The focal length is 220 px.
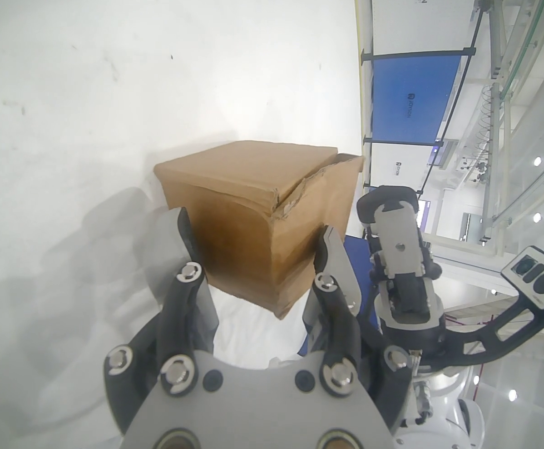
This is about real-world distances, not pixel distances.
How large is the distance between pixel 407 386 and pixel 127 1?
19.3cm

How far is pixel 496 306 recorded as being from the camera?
17.499 ft

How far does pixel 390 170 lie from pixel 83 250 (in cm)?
504.3

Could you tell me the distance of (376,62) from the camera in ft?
8.966

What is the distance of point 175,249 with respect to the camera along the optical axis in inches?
3.71

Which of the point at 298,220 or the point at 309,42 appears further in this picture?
the point at 309,42

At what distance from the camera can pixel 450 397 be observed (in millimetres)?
179

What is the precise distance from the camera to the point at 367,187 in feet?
16.646

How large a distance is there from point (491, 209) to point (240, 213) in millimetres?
7053

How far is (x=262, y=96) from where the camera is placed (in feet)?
0.635

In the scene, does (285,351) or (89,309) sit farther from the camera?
(285,351)

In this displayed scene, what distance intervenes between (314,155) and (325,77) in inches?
9.82

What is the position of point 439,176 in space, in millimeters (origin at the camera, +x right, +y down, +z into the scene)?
(4223, -1208, 5522)

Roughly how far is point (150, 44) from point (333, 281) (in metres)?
0.146

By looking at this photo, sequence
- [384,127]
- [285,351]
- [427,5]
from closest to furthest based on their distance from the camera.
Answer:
[285,351] → [427,5] → [384,127]

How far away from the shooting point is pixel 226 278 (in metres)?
0.123

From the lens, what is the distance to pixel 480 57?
3.710 meters

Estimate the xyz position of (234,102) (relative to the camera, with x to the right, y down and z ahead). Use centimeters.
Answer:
(-2.8, -9.4, 16.7)

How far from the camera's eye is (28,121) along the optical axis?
0.072 meters

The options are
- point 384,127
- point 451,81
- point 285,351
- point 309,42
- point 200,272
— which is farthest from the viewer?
point 384,127

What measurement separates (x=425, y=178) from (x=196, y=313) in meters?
5.193

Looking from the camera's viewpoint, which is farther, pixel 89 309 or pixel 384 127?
pixel 384 127

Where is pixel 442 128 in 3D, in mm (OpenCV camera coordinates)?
(2487, -1404, 3175)
